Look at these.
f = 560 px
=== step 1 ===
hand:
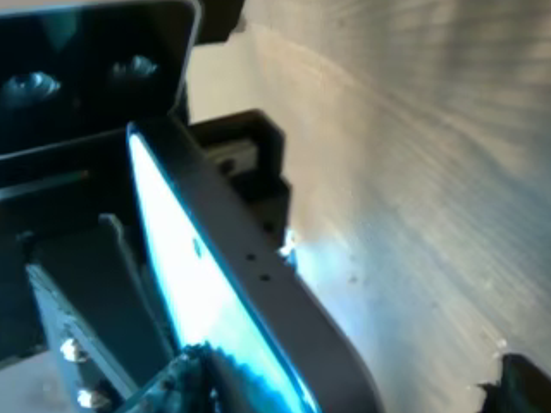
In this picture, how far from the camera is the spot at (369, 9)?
249 millimeters
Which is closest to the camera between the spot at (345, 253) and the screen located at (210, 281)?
The screen located at (210, 281)
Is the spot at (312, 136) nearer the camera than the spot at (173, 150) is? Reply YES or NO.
NO
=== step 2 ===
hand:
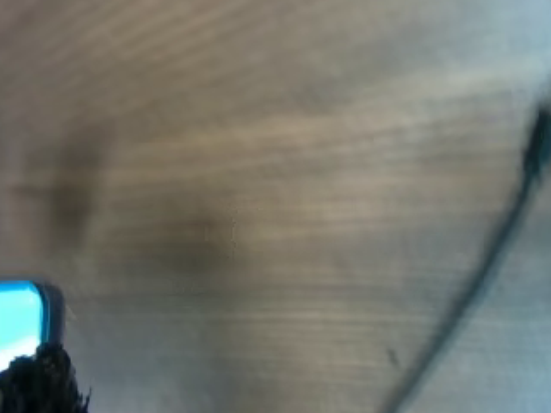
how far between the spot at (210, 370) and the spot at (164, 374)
33 millimeters
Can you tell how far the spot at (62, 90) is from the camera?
299 millimeters
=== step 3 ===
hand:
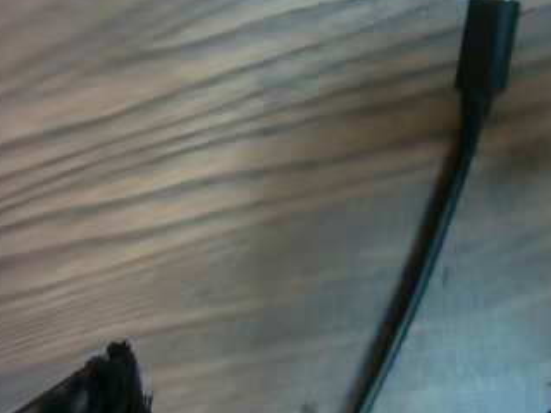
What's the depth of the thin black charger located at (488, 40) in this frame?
122 millimeters
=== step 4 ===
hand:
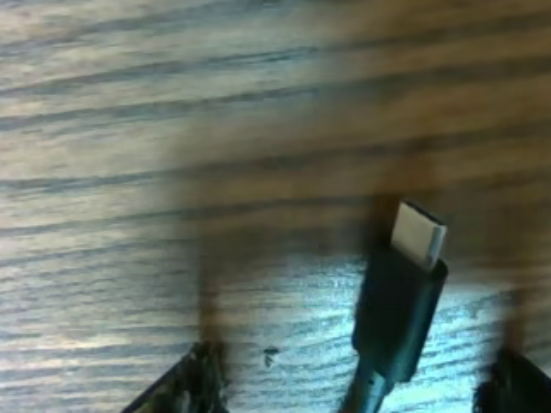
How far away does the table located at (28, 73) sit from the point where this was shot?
85 millimeters
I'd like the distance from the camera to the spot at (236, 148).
84 millimeters
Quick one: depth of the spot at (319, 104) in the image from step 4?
78 millimeters
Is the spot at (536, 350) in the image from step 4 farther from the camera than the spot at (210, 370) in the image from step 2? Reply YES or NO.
NO
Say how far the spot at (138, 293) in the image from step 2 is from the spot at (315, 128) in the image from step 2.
142 millimeters
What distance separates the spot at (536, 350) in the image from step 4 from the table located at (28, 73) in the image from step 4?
89 millimeters
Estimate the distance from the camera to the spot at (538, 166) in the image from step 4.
75 millimeters
